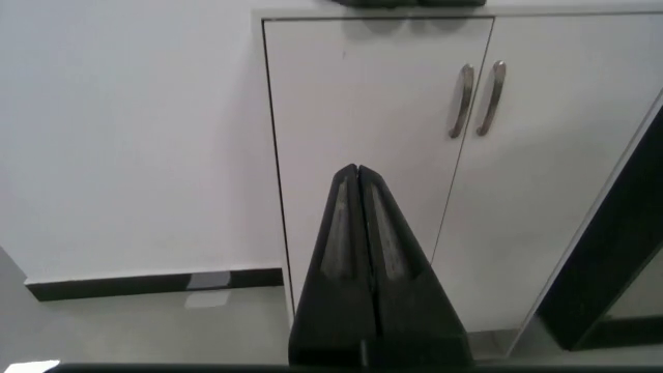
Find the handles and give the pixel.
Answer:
(465, 97)

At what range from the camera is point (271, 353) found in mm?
492

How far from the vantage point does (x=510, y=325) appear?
575mm
